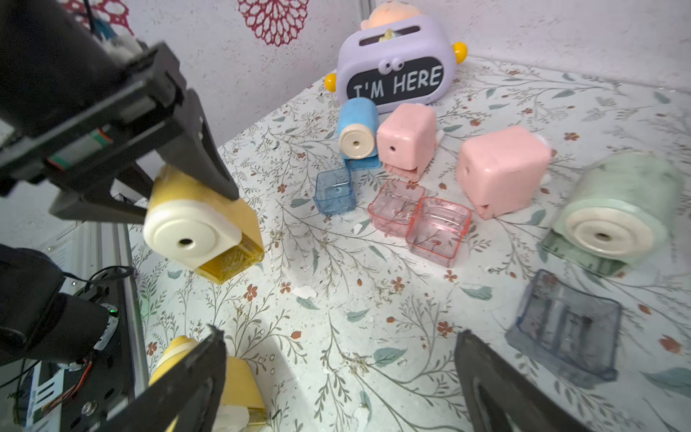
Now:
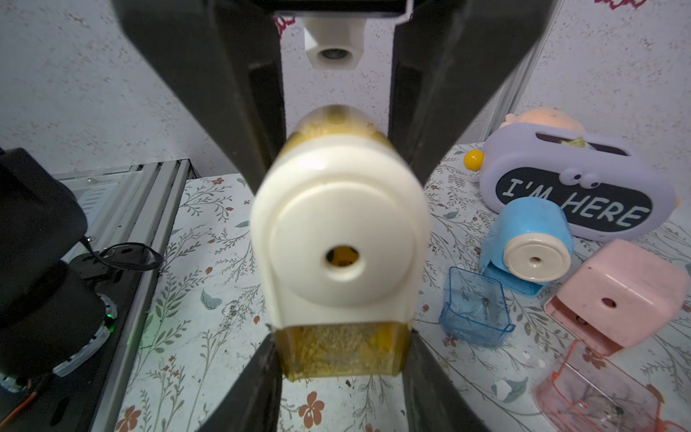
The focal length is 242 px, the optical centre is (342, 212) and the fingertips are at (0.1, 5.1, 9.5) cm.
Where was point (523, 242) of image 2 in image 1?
[342, 135]
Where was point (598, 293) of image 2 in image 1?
[386, 146]
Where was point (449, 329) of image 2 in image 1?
[326, 212]
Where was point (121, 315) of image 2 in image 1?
[120, 308]
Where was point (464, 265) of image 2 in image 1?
[338, 167]
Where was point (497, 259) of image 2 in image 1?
[342, 153]
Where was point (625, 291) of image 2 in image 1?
[393, 138]
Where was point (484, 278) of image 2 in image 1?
[349, 169]
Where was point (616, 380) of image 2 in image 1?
[422, 190]
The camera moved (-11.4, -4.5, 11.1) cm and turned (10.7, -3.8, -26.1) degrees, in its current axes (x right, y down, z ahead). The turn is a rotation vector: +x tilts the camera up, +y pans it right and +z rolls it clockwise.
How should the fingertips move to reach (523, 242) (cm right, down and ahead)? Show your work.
In image 1: (342, 135)
Lens distortion: small
Without the rotation = (342, 135) rotated by (-10.7, 3.8, 26.1) degrees = (380, 192)
Shift in x = 380 - 523 = -143 px
Pixels from centre = 380 - 342 = 38 px
Depth = (focal length * move right - pixels from centre * move ahead) / shift = (242 * (-11.4) - 38 * 11.1) / (-143) = (-2758.8 - 421.8) / (-143) = -3180.6 / (-143) = 22.2 cm
Right of the camera: about 16.7 cm
Down from the camera: about 2.6 cm
Offset = (right, down, depth) - fingertips = (16.7, 2.6, 22.2) - (0.1, 5.1, 9.5) = (16.6, -2.5, 12.7) cm
Between the fingers? no
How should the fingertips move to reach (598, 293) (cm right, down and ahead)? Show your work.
In image 1: (386, 146)
Lens distortion: small
Without the rotation = (386, 146) rotated by (-10.7, 3.8, 26.1) degrees = (416, 220)
Shift in x = 416 - 598 = -182 px
Pixels from centre = 416 - 342 = 74 px
Depth = (focal length * move right - pixels from centre * move ahead) / shift = (242 * (-11.4) - 74 * 11.1) / (-182) = (-2758.8 - 821.4) / (-182) = -3580.2 / (-182) = 19.7 cm
Right of the camera: about 20.9 cm
Down from the camera: about 6.2 cm
Offset = (right, down, depth) - fingertips = (20.9, 6.2, 19.7) - (0.1, 5.1, 9.5) = (20.8, 1.1, 10.2) cm
Between the fingers? no
